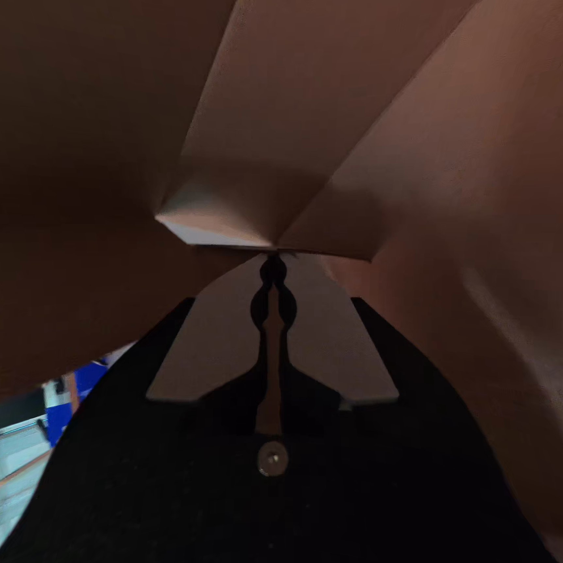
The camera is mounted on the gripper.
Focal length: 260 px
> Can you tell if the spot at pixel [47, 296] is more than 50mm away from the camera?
yes
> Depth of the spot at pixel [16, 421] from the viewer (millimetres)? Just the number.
2496
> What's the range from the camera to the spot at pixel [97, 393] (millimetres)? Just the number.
64
